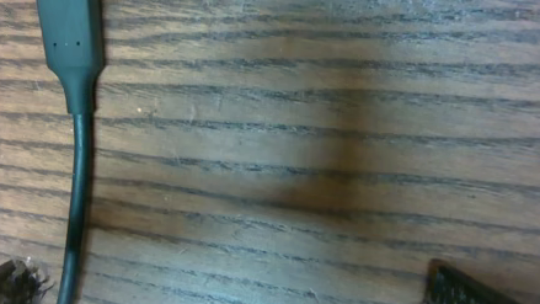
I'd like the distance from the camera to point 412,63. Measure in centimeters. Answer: 9.3 centimeters from the camera.
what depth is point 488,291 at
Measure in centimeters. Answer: That's 8.4 centimeters.
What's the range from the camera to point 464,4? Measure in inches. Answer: Around 3.5 inches.
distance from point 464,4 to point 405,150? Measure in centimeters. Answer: Roughly 3.5 centimeters.
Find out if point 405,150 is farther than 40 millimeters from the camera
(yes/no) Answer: Yes
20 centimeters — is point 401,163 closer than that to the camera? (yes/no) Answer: Yes
